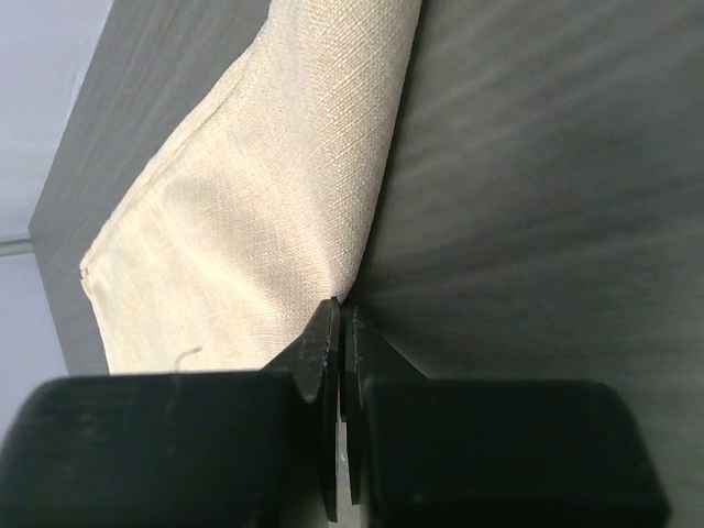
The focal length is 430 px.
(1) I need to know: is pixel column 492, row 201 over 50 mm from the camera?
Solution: yes
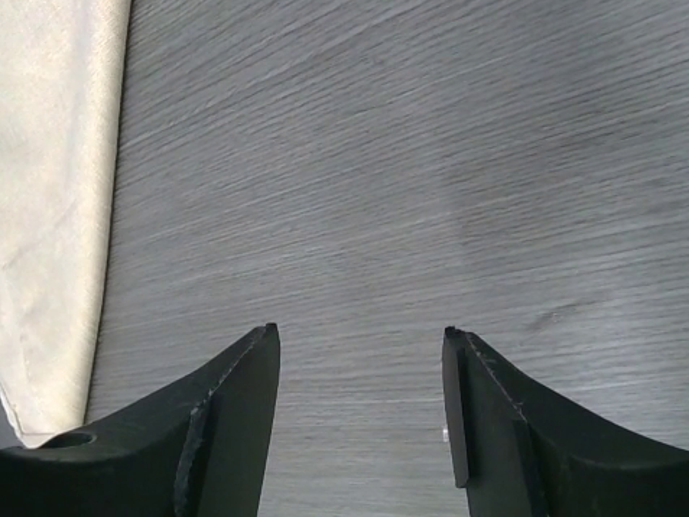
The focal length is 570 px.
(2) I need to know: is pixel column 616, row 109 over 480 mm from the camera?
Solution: no
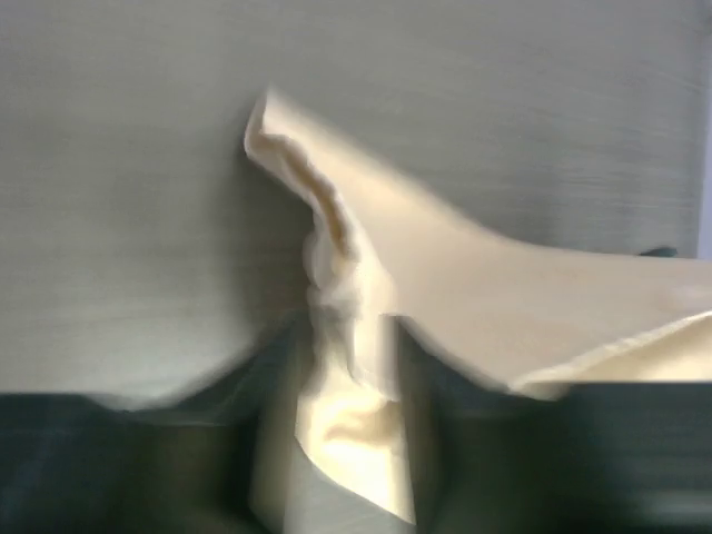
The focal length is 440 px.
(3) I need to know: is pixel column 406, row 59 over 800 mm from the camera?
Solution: no
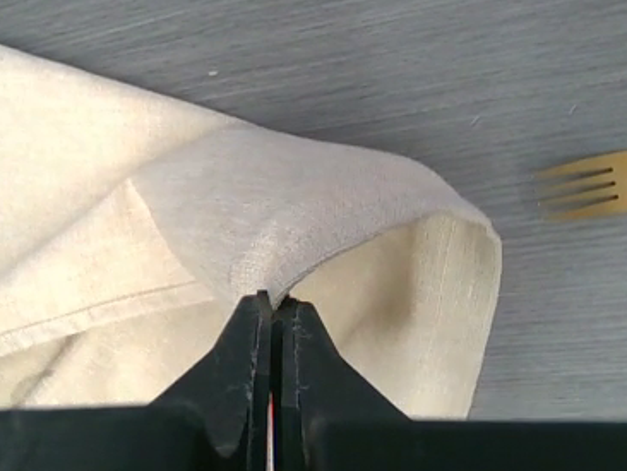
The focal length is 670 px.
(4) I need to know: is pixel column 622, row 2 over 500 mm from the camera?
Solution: no
